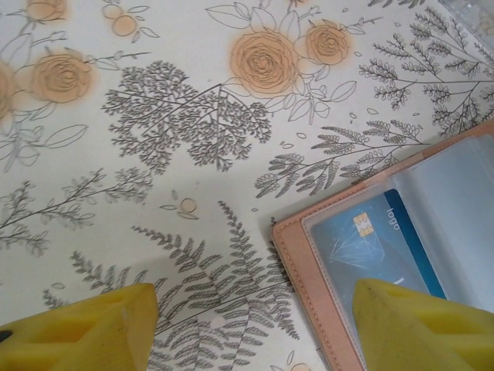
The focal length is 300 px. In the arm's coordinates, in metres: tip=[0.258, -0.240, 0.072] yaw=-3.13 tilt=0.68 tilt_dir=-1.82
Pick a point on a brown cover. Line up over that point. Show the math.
Brown cover: pixel (290, 239)
Where the gripper would land: (231, 278)
Error right in the picture ≈ 0.029 m
Error up in the picture ≈ 0.018 m
Picture right, in the arm's axes = (cos(yaw), sin(yaw)) = (cos(-3.13), sin(-3.13)) = (-1.000, -0.012)
Picture up, in the arm's axes = (-sin(yaw), cos(yaw)) = (0.012, -1.000)
Move = error right × picture right + error up × picture up = 0.029 × (-1.000, -0.012) + 0.018 × (0.012, -1.000) = (-0.029, -0.018) m
Goal = tip + move = (0.258, -0.240) + (-0.029, -0.018) = (0.229, -0.258) m
Distance to move = √((-0.029)² + (-0.018)²) = 0.034 m
Lined up to begin with (within 0.02 m)? 0.034 ≥ 0.02, so no
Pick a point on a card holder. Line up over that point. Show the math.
Card holder: pixel (419, 195)
Where the gripper would land: (231, 278)
Error right in the picture ≈ 0.108 m
Error up in the picture ≈ 0.043 m
Picture right, in the arm's axes = (cos(yaw), sin(yaw)) = (cos(-3.13), sin(-3.13)) = (-1.000, -0.012)
Picture up, in the arm's axes = (-sin(yaw), cos(yaw)) = (0.012, -1.000)
Move = error right × picture right + error up × picture up = 0.108 × (-1.000, -0.012) + 0.043 × (0.012, -1.000) = (-0.107, -0.044) m
Goal = tip + move = (0.258, -0.240) + (-0.107, -0.044) = (0.151, -0.284) m
Distance to move = √((-0.107)² + (-0.044)²) = 0.116 m
Lined up to begin with (within 0.02 m)? 0.116 ≥ 0.02, so no
